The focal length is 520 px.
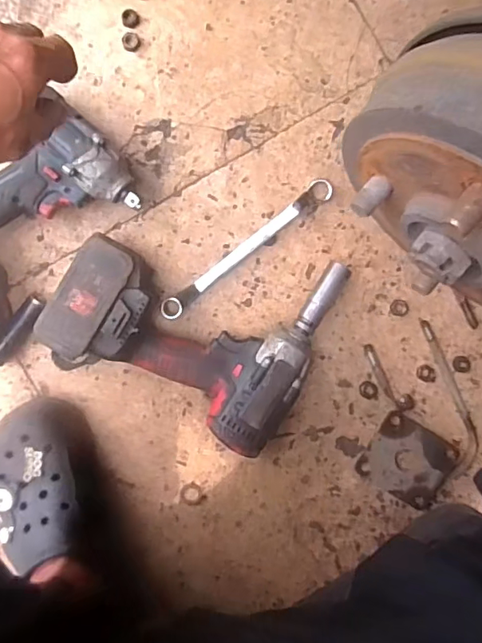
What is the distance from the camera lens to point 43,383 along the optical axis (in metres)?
0.54

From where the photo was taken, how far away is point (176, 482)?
557 millimetres

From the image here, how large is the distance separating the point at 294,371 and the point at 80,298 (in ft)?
0.68

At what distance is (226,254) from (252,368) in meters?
0.12

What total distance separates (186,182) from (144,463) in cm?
29.5

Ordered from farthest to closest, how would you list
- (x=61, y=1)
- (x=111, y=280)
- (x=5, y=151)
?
(x=61, y=1), (x=111, y=280), (x=5, y=151)

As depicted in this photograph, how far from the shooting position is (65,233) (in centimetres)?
53.3

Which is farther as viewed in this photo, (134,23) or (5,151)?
(134,23)

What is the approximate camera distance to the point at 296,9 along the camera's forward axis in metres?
0.53

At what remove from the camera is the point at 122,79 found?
1.718 feet

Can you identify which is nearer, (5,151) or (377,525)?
(5,151)

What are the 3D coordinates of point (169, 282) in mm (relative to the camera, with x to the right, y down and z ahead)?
(-75, -42, 542)

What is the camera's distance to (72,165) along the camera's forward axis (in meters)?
0.47

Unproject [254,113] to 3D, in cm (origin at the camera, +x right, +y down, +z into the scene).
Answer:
(1.4, -22.1, 53.5)

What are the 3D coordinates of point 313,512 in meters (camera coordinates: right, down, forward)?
(0.076, 0.200, 0.570)

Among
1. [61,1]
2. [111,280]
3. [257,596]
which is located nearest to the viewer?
[111,280]

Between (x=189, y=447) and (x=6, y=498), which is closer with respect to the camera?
(x=6, y=498)

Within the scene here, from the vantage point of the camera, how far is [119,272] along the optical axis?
463 millimetres

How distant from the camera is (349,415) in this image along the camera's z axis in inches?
22.26

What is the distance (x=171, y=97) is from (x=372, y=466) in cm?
44.4

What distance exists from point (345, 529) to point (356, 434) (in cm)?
10.0

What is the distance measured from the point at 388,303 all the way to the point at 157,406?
0.27m

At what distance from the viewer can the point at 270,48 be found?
0.53m
